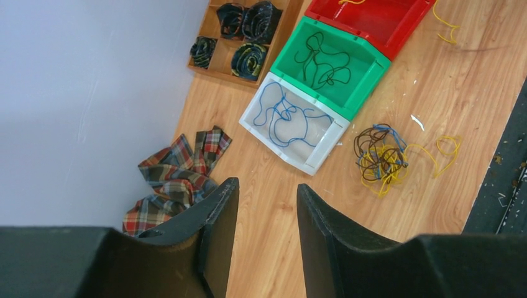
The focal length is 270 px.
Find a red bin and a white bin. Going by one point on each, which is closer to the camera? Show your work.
Red bin: at (383, 21), depth ≈ 49.8 cm
White bin: at (293, 122), depth ≈ 56.6 cm
Depths: 49.8 < 56.6
Answer: red bin
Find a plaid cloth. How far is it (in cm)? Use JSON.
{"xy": [176, 170], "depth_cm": 70.5}
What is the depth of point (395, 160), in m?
0.41
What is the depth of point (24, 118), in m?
0.51
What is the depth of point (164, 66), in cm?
69.2
